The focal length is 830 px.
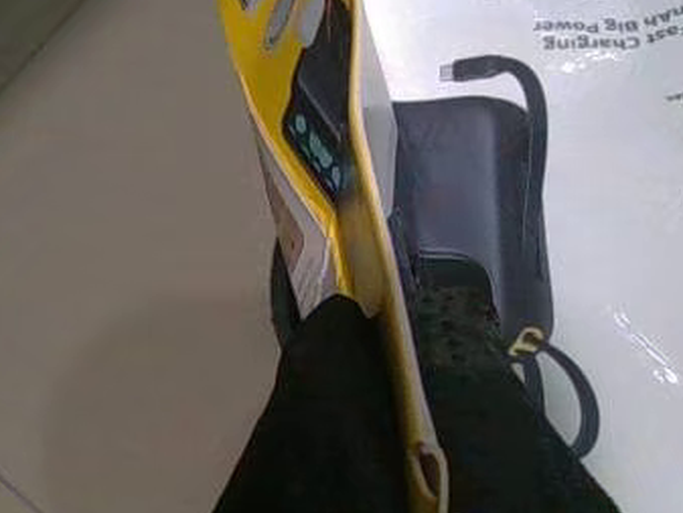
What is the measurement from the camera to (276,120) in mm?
131

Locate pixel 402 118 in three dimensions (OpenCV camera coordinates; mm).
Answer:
(9, -22, 130)

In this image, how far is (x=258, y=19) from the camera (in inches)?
5.60

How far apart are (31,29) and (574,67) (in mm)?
849

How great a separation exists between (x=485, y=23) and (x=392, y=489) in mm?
101

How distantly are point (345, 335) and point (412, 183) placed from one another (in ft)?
0.15

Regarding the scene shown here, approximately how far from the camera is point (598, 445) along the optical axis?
0.11 meters

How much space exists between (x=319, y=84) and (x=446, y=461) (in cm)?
7.2

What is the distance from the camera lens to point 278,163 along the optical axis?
0.13 meters

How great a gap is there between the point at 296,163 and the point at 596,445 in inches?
2.29

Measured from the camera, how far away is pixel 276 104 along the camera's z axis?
132 millimetres

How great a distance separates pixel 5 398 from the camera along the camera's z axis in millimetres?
733

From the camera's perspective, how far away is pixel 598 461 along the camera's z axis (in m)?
0.11

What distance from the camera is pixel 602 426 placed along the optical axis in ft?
0.37

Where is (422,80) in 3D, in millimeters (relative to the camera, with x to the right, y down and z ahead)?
(13, -29, 136)

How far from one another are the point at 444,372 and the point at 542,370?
0.157ft

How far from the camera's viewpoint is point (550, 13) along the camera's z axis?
0.483 feet

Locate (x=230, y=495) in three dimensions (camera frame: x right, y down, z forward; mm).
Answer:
(-9, 20, 68)
